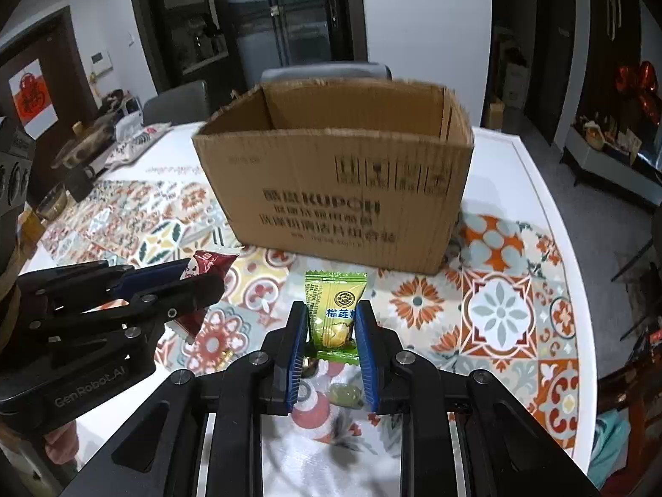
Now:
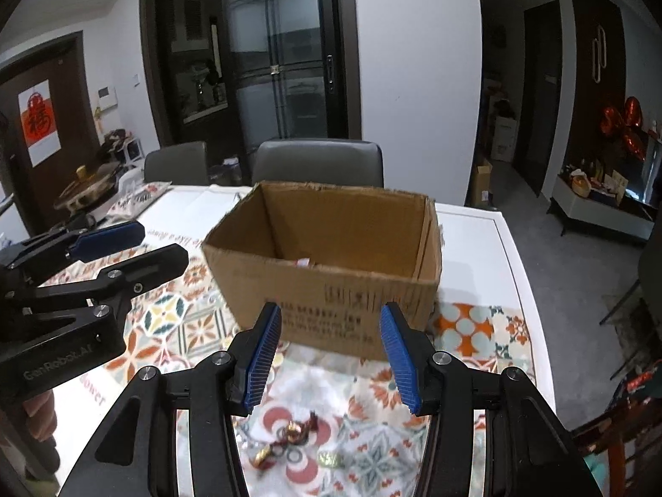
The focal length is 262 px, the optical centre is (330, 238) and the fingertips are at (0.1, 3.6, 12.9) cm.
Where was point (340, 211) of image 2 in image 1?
[350, 106]
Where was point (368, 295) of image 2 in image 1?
[389, 165]
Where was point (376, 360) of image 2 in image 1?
[397, 271]
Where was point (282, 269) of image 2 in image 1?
[284, 141]
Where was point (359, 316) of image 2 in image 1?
[378, 201]
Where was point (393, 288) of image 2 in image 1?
[419, 153]
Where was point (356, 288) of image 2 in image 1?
[374, 156]
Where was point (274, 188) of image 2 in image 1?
[277, 88]
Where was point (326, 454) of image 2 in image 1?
[340, 387]
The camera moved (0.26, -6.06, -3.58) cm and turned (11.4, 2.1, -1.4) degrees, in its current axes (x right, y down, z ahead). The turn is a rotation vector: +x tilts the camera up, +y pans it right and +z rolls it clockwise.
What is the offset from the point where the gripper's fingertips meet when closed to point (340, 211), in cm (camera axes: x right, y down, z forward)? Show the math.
Match in image 1: (350, 106)
Lens distortion: too large to triangulate
Depth ~ 34.2 cm
Right of the camera = (x - centre x) * depth / focal length = (340 - 330) * 34.2 / 262 = 1.3 cm
Down from the camera = (y - centre y) * depth / focal length = (211 - 238) * 34.2 / 262 = -3.5 cm
Offset = (right, down, depth) - fingertips = (1.3, -3.5, 34.2) - (0.1, 3.6, 12.9) = (1.2, -7.1, 21.3) cm
If I closed now, would that point be between the fingertips? no
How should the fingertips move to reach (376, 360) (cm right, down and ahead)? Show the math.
Match in image 1: (397, 271)
Lens distortion: too large to triangulate
Depth ~ 29.0 cm
Right of the camera ~ 5.5 cm
Down from the camera ~ 14.9 cm
Offset = (right, down, depth) - fingertips = (5.5, 14.9, 29.0) - (0.1, 3.6, 12.9) = (5.4, 11.3, 16.1) cm
If I closed now, would that point be between the fingertips? no
